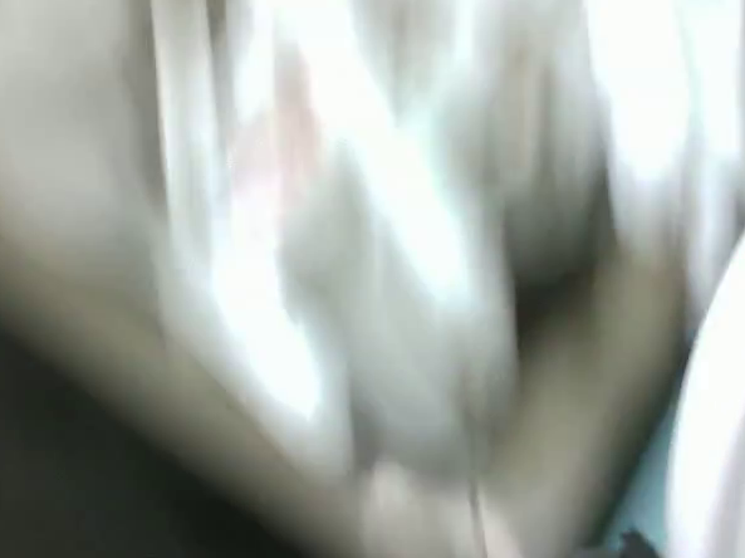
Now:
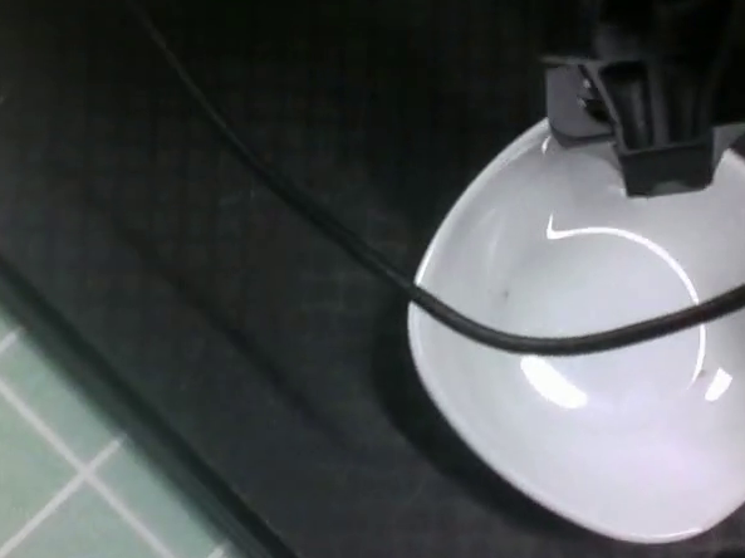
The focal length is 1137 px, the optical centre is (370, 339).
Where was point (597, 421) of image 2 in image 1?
out of view
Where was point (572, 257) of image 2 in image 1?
out of view
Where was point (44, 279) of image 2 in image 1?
out of view
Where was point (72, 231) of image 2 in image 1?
out of view
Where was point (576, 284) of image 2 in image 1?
out of view
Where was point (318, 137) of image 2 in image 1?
out of view
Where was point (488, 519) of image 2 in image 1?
out of view
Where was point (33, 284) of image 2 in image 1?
out of view
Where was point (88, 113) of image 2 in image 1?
out of view
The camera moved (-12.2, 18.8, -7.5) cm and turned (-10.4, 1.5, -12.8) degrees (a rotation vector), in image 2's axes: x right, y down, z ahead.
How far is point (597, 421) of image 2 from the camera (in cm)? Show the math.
In image 1: out of view, so can't triangulate
Estimated depth ≈ 38.2 cm
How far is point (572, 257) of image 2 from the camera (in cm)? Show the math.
In image 1: out of view, so can't triangulate
Estimated depth ≈ 38.9 cm
